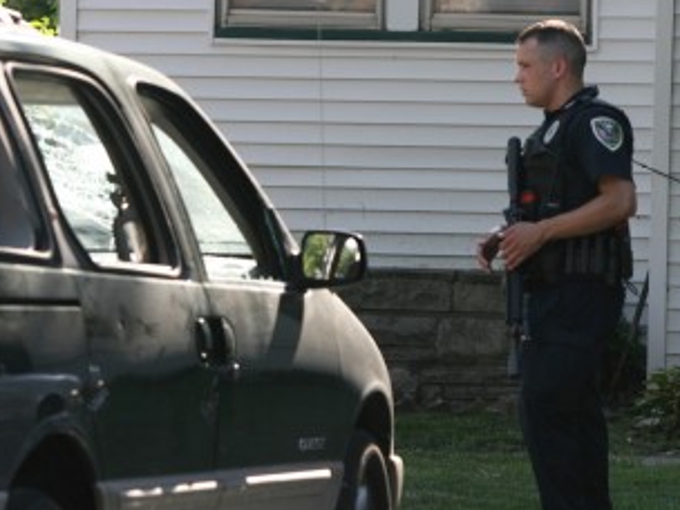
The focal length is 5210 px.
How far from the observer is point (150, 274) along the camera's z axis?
40.4 feet

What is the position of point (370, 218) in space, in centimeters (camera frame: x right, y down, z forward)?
(18, -22, 3071)

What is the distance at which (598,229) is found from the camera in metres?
16.9

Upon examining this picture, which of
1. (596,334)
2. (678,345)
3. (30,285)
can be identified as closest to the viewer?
(30,285)

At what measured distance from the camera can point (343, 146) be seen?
1210 inches

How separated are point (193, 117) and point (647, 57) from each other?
16.5 meters

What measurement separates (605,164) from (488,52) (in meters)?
13.4

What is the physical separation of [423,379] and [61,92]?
18370 mm

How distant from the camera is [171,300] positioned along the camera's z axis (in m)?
12.4

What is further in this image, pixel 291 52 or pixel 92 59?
pixel 291 52

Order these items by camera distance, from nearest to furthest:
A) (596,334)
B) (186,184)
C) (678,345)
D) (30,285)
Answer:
1. (30,285)
2. (186,184)
3. (596,334)
4. (678,345)

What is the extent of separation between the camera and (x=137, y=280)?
1211 cm

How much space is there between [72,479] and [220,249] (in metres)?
2.15

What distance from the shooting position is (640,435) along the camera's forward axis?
90.7 ft

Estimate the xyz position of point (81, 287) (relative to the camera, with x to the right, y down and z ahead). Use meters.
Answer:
(-0.57, 0.07, 11.54)

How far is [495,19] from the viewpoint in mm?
30465

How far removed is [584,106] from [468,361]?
13.5 metres

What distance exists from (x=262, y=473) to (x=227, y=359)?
0.46 metres

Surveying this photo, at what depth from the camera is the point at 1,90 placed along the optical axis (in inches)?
454

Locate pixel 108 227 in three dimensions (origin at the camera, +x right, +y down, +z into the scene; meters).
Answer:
(-0.54, -0.07, 12.27)

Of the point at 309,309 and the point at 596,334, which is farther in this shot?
the point at 596,334

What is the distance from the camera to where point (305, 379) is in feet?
45.4

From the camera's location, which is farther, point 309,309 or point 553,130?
point 553,130
